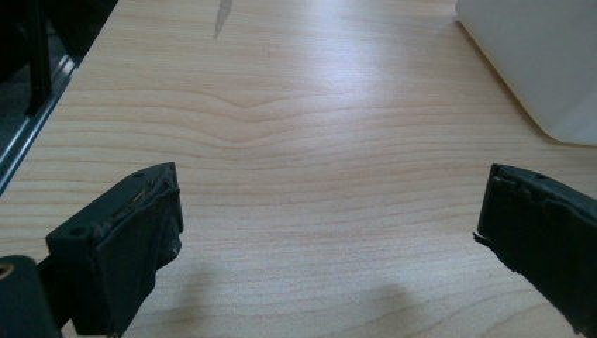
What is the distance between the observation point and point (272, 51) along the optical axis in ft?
0.651

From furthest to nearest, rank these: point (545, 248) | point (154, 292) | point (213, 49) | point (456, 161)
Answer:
1. point (213, 49)
2. point (456, 161)
3. point (154, 292)
4. point (545, 248)

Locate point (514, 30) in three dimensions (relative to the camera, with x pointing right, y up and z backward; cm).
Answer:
(13.4, 8.6, -18.8)

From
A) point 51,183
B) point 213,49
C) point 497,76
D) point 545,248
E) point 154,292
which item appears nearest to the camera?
point 545,248

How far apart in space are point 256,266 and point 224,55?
13.5cm

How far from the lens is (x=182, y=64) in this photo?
18.0 centimetres

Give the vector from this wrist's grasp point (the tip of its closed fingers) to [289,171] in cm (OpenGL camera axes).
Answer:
(-1.4, 0.7, -2.8)

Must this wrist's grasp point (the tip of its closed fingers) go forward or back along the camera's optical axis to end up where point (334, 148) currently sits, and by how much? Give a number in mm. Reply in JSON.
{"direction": "forward", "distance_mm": 39}

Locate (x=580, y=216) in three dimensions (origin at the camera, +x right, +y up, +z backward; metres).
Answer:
(0.059, -0.010, -0.063)

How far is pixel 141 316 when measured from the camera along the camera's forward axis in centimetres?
9.8

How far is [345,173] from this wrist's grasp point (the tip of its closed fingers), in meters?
0.033

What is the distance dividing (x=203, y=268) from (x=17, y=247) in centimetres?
6.5

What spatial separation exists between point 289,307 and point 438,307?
5.5 centimetres

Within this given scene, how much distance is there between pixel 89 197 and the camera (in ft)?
0.399

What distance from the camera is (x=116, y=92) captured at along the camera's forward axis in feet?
0.523

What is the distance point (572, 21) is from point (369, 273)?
6.42 inches

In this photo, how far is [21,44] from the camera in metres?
1.005

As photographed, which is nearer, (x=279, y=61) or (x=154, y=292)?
(x=154, y=292)

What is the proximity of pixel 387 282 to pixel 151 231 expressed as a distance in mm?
85

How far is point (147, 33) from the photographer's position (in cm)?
19.5

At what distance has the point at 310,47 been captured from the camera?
206mm

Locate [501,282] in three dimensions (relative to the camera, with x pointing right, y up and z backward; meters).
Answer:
(0.080, -0.045, -0.120)

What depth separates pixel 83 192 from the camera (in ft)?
0.403

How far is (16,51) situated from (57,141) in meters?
1.254

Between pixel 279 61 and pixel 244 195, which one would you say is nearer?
pixel 244 195

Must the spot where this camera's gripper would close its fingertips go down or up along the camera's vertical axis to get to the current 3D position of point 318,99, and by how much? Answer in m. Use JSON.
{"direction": "up", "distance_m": 0.047}

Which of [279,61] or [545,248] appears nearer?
[545,248]
